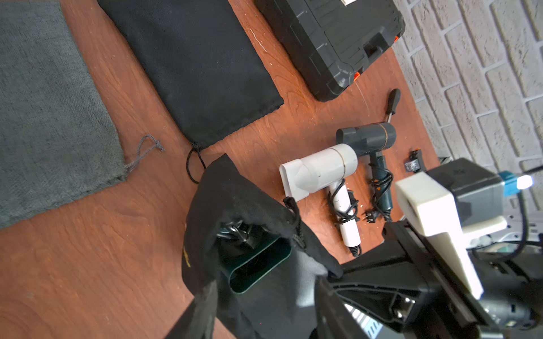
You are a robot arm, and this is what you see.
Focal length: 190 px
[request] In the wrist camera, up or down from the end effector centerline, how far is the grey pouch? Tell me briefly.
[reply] The grey pouch is 57 mm up.
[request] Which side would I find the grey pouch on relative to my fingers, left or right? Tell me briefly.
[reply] For the grey pouch, it's left.
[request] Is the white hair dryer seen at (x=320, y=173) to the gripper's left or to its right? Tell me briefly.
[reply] Right, I think.
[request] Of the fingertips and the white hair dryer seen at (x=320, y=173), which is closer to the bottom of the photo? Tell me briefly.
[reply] The fingertips are nearer the bottom of the photo than the white hair dryer seen at (x=320, y=173).
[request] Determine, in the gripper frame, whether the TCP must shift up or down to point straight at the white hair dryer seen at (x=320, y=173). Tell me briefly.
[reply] It's down in the gripper's frame.
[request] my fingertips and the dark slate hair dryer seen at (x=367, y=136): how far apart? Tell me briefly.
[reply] That's about 403 mm.
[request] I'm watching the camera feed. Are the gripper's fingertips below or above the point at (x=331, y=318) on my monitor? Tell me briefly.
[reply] In the picture, the gripper's fingertips are above the point at (x=331, y=318).
